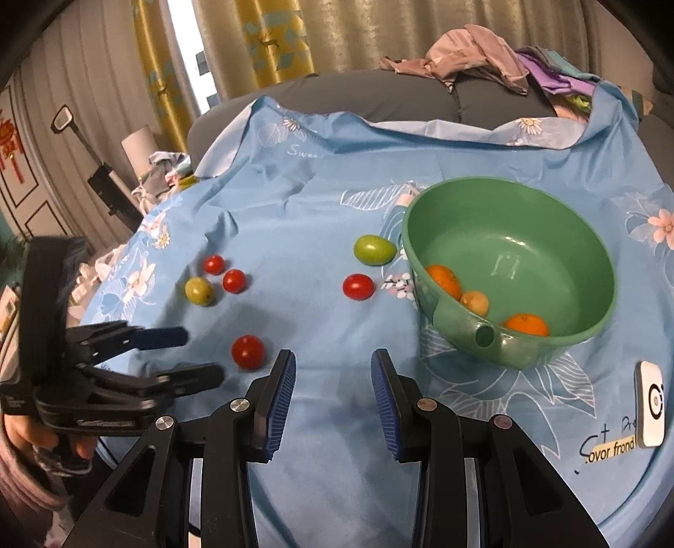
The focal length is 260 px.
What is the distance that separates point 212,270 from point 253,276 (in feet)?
0.208

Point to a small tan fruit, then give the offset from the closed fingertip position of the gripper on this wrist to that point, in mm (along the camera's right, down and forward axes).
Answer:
(475, 302), offset (120, -25, 73)

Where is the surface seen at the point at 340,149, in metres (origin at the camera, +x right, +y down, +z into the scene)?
(0.011, -0.326, 0.542)

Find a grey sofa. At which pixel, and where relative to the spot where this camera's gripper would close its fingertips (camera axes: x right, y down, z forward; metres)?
(485, 101), offset (0.345, -0.470, 0.279)

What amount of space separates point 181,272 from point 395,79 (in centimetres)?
61.5

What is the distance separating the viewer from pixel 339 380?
0.567 feet

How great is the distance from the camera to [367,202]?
339mm

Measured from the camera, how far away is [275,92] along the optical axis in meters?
0.518

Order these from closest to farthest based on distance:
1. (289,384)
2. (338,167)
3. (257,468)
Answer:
(289,384), (257,468), (338,167)

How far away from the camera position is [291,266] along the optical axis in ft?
1.020

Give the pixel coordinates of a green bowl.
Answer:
[590,261]

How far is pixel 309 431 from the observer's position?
0.170 m

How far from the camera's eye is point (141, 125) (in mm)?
860

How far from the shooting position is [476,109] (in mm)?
426

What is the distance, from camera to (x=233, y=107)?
55.7cm

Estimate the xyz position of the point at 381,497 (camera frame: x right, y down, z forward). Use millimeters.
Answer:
(30, 134, 126)

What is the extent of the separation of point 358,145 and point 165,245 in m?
0.463

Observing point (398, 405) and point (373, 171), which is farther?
point (373, 171)

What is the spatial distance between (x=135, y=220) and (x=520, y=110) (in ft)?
5.662

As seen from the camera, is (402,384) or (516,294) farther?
(516,294)
